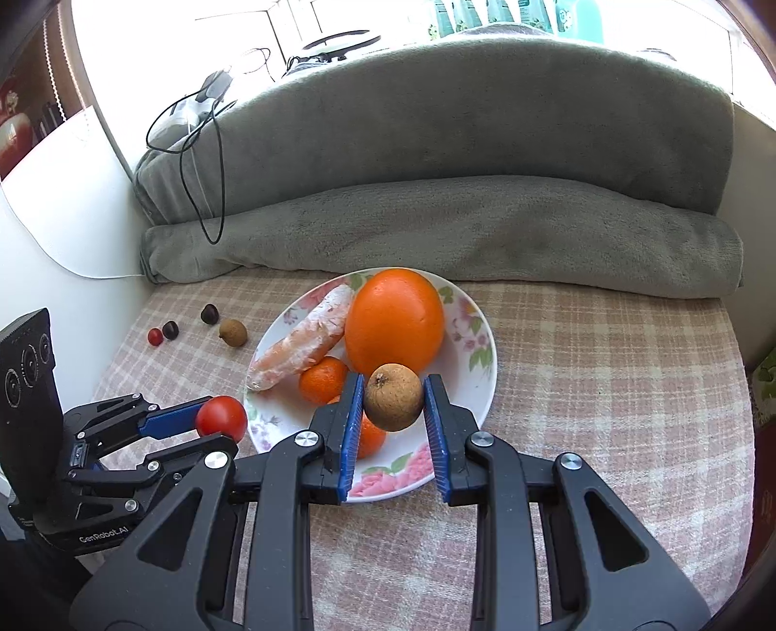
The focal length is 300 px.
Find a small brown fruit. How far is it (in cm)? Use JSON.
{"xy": [393, 396], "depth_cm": 10.9}
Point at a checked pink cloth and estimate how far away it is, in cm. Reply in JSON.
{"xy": [582, 368], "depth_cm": 17.9}
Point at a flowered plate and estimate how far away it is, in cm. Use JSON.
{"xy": [478, 334], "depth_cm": 18.7}
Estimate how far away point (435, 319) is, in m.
0.178
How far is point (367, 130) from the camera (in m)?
0.232
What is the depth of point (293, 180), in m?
0.295
